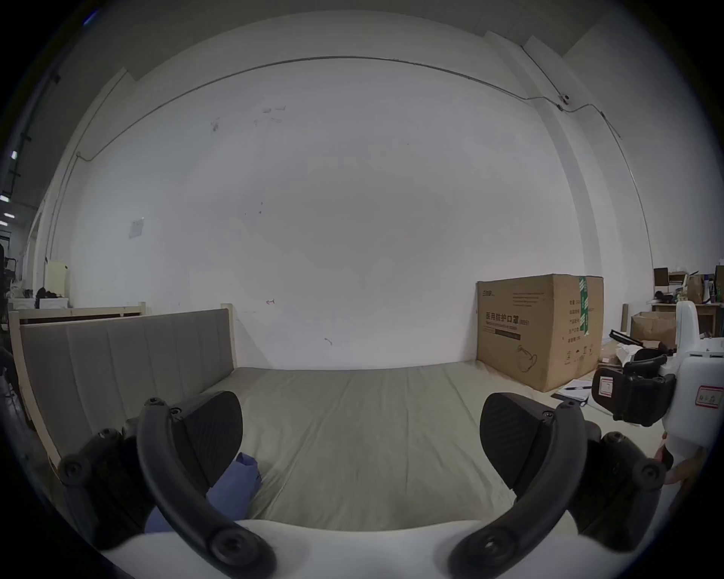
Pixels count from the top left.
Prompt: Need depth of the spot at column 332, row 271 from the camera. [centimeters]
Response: 118.0 centimeters.

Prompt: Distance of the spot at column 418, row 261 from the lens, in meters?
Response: 1.212 meters.

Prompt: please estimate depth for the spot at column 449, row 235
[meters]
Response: 1.224 meters.

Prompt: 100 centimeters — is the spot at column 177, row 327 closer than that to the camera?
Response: Yes.

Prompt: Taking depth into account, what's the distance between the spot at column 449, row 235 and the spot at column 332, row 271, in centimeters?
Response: 74.1 centimeters.

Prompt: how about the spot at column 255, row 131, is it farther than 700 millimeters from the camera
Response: Yes.

